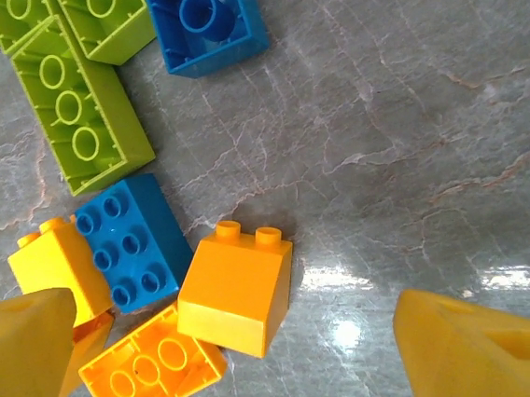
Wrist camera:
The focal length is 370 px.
> If you kept only the pixel columns with index above width / 2, would the blue studded brick seen at [130, 239] still be visible?
no
> Which side of the blue studded brick seen at [130, 239] would you tap to send it toward the middle of the picture, left or right?
left
